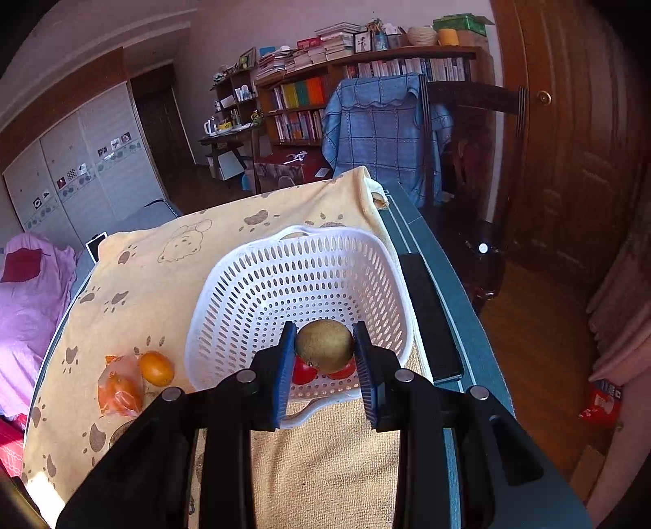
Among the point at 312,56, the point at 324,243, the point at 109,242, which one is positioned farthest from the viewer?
the point at 312,56

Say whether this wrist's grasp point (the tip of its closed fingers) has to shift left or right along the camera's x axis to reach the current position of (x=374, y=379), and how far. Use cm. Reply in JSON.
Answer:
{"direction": "right", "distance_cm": 1.7}

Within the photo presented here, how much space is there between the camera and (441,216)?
0.89 meters

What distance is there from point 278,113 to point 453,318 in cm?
192.6

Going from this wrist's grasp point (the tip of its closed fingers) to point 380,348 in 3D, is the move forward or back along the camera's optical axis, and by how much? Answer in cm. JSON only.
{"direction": "back", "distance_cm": 3.2}

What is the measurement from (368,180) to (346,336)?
14.18 inches

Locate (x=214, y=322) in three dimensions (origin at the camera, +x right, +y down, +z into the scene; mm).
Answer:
(-97, 50, 206)

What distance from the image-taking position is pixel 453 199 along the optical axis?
35.94 inches

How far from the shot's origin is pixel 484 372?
0.18 meters

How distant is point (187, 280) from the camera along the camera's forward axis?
0.33 metres

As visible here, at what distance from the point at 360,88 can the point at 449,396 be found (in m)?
1.16

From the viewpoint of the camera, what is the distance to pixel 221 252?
36.8 centimetres

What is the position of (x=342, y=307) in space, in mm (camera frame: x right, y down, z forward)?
(20, 43, 260)

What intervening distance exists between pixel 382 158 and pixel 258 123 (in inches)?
50.38

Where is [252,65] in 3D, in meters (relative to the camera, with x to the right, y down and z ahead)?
(-0.654, -1.871, 1.704)

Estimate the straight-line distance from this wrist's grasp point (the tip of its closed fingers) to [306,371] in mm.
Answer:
78

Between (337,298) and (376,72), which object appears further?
(376,72)

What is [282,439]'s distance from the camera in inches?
6.60

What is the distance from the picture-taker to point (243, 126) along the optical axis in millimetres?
1759

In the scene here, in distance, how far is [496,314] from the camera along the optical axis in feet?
3.09

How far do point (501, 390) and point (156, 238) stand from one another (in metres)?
0.61

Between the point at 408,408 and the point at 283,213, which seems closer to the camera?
the point at 408,408

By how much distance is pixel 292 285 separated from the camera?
0.27 metres

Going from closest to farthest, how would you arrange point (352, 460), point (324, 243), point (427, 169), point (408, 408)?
point (408, 408) < point (352, 460) < point (324, 243) < point (427, 169)

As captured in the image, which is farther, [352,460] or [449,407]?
[352,460]

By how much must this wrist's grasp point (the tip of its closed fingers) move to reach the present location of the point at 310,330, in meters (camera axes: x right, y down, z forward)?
(-0.007, -0.007, -0.014)

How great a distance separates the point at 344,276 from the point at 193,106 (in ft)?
15.13
